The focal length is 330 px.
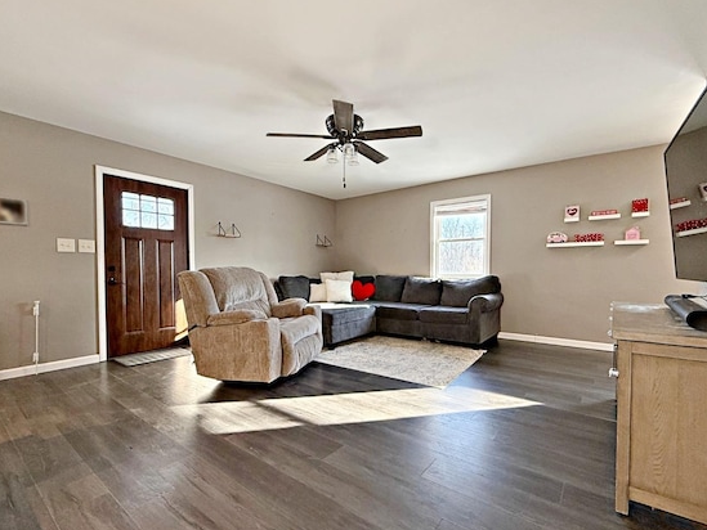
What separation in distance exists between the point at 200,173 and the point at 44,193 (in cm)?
167

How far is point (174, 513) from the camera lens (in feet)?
4.35

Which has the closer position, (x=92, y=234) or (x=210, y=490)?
(x=210, y=490)

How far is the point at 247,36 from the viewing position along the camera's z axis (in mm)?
2107

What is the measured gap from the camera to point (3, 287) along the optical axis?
3.07 metres

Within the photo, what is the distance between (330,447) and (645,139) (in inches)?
177

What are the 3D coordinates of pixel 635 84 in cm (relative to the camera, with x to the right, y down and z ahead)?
(220, -140, 257)

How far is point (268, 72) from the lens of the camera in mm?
2468

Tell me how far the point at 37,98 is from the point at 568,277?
586cm

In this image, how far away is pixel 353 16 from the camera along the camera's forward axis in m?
1.93

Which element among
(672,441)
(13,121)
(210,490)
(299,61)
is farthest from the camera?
(13,121)

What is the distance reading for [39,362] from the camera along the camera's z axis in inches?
127

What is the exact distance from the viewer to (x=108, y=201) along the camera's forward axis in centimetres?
374

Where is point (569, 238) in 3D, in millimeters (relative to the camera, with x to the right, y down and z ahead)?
(2817, -328, 4195)

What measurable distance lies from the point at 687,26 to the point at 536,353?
307 cm

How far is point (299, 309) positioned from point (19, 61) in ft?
9.28

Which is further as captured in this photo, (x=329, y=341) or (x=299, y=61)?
(x=329, y=341)

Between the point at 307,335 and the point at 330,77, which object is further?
the point at 307,335

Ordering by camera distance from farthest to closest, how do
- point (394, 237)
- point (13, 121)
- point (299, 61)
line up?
point (394, 237) → point (13, 121) → point (299, 61)

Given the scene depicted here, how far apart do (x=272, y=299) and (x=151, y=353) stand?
5.37ft

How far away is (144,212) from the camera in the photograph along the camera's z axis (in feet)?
13.2

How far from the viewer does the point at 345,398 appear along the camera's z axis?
8.36 feet

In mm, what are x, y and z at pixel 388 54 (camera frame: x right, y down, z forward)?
(238, -1405, 2256)
